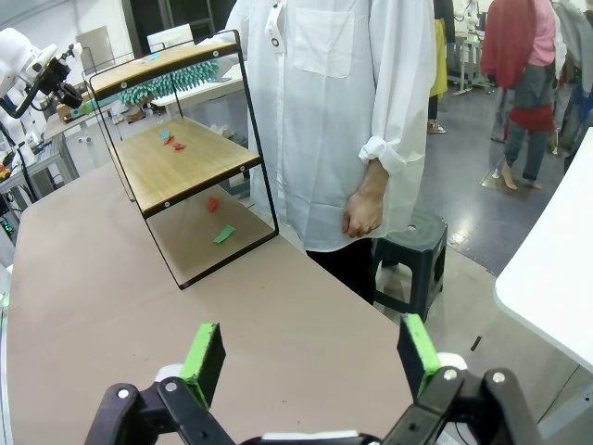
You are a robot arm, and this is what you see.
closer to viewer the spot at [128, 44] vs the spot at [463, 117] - the spot at [463, 117]
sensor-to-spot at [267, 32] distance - 0.59 meters
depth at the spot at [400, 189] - 0.67 meters
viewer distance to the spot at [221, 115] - 3.51 meters
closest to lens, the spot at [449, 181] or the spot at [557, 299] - the spot at [557, 299]
